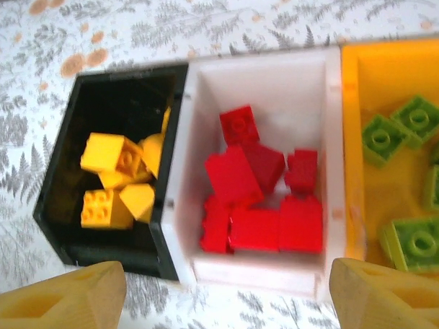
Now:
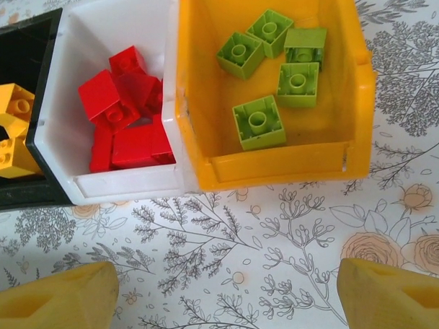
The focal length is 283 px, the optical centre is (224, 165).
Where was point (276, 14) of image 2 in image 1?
[428, 104]
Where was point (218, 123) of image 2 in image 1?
hidden
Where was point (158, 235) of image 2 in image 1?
[266, 327]
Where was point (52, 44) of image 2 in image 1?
[177, 106]
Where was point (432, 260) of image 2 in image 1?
out of view
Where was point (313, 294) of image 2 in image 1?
out of view
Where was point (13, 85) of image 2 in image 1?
[122, 139]
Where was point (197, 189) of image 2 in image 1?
hidden
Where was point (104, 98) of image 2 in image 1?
[238, 183]
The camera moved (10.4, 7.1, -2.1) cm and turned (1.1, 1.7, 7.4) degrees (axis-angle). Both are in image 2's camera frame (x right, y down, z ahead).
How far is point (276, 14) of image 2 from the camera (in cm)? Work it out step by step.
Same point in image 1: (428, 104)
Lens distortion: small
With the camera's turn undone = (428, 104) rotated by (-1.1, -1.7, -7.4) degrees = (406, 86)
Disparity in x = 406 − 276 = 130 px
Pixels from centre = 406 − 224 = 182 px
Depth = (focal length × move right − pixels from centre × move ahead) ÷ disparity = (283 × 10.4 − 182 × (-2.1)) ÷ 130 = (2943.2 − (-382.2)) ÷ 130 = 3325.4 ÷ 130 = 25.6 cm
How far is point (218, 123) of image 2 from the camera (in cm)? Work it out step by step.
Same point in image 1: hidden, so can't triangulate
Depth by eye ≈ 24.4 cm
